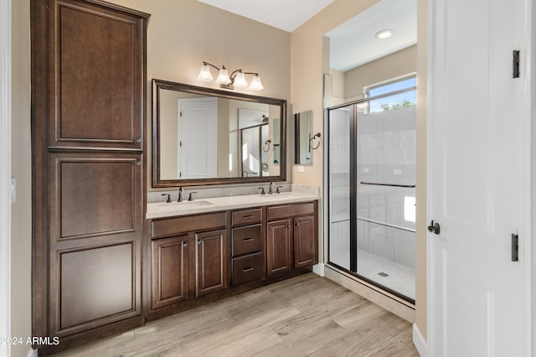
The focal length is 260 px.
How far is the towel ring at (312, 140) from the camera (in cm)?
318.6
